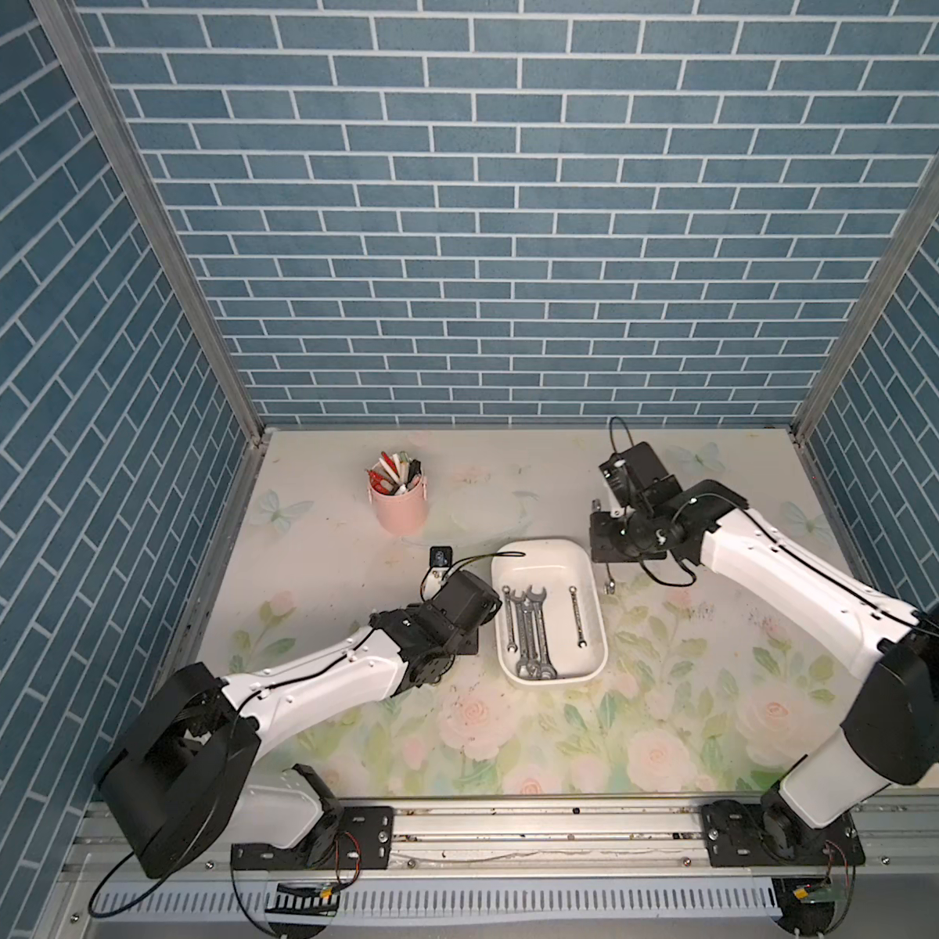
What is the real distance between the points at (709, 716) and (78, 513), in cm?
91.7
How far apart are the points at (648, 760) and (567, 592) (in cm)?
28.1
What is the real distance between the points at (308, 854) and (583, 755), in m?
0.375
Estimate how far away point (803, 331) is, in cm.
109.0
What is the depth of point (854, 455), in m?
1.101
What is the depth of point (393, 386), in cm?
119.2
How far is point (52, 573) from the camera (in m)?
0.712
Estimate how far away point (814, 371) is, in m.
1.168
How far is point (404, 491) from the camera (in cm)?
97.1
